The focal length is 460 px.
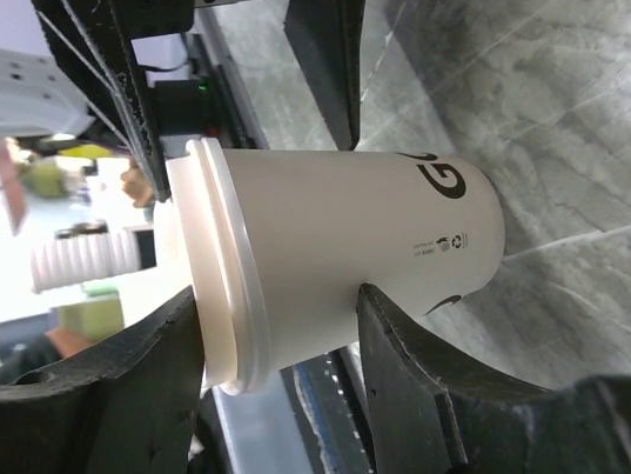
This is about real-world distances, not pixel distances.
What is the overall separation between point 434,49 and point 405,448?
17.5cm

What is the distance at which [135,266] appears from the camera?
85.0 cm

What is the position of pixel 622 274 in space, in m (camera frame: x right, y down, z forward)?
(0.093, 0.011, 0.141)

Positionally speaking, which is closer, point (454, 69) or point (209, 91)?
point (454, 69)

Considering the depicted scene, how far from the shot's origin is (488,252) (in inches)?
6.88

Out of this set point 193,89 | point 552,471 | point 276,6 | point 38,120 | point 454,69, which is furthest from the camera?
point 193,89

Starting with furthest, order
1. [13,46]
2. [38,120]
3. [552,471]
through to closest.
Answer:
[13,46] > [38,120] > [552,471]

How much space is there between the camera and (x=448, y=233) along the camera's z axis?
0.533 ft

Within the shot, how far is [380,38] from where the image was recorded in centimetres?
23.5

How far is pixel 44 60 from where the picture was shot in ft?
1.373

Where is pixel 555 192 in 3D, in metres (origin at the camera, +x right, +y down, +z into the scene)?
(0.081, -0.015, 0.158)

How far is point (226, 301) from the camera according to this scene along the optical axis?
124mm

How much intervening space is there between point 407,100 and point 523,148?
7.2 centimetres

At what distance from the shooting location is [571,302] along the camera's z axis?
0.159 meters

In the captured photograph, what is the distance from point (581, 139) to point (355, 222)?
0.251ft

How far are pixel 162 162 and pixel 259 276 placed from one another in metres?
0.063

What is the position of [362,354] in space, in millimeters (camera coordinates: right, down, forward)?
(13, 31, 124)

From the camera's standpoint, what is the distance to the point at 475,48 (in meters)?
0.180

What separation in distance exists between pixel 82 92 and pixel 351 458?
29.5 cm

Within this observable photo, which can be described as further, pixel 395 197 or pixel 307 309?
pixel 395 197

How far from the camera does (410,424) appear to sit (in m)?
0.069

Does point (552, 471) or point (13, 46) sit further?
point (13, 46)

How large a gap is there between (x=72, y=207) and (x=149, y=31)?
317.4 centimetres
